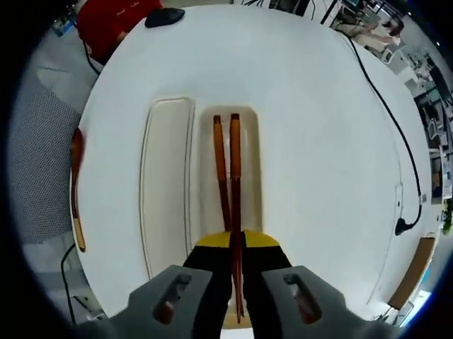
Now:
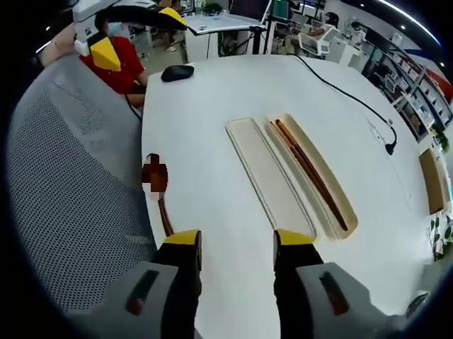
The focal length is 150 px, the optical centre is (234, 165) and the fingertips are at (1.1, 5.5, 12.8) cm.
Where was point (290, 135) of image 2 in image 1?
[237, 155]
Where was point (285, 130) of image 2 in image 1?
[236, 140]
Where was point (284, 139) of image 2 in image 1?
[221, 155]
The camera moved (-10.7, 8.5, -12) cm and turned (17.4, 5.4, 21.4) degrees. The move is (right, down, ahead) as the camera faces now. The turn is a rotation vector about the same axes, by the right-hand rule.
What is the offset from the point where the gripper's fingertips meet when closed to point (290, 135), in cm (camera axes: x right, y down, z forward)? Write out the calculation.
Match in image 1: (237, 155)
Lens distortion: small
Corrected for the turn = (237, 155) rotated by (-17.4, -5.4, -21.4) degrees = (228, 202)
Shift in y = 202 - 135 = 67 px
Pixels from centre = 202 - 165 = 37 px
Depth = (focal length · move down - pixels from centre · move ahead) / shift = (150 · 8.5 - 37 · (-12)) / 67 = (1275 - (-444)) / 67 = 1719 / 67 = 25.7 cm
Right of the camera ≈ 10.2 cm
Down from the camera ≈ -5.3 cm
Offset = (right, down, depth) - fingertips = (10.2, -5.3, 25.7) - (1.1, 5.5, 12.8) = (9.1, -10.8, 12.9) cm
Would closing now pinch that exact spot? no
